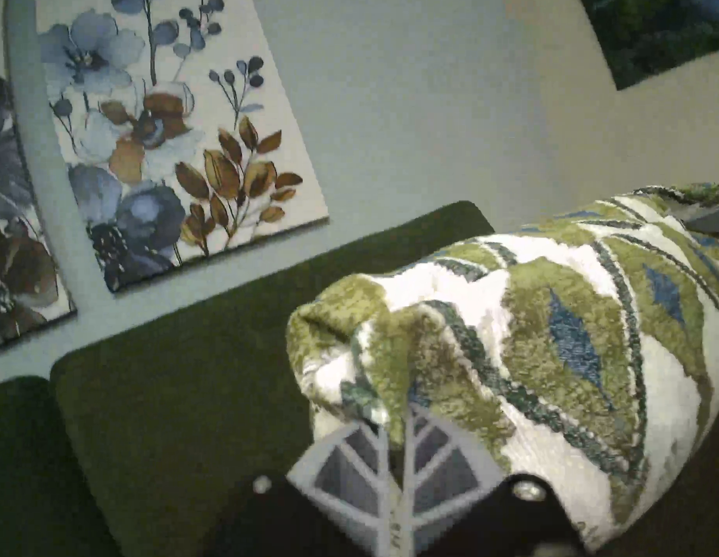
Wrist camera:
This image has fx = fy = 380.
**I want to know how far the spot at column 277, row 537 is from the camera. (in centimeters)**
Estimated at 6.4 cm.

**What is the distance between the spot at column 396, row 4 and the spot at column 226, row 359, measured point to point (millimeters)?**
approx 1374 mm

